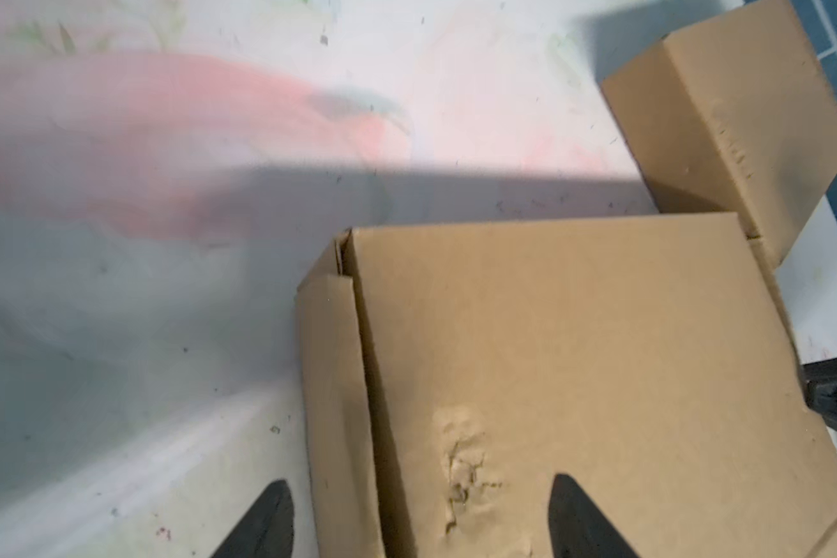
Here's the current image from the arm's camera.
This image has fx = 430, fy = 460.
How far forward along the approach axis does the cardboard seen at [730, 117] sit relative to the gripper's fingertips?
About 10 inches.
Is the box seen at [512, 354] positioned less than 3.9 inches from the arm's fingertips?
Yes.
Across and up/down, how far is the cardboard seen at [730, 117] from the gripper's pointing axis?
Right 9 inches; up 1 inch.
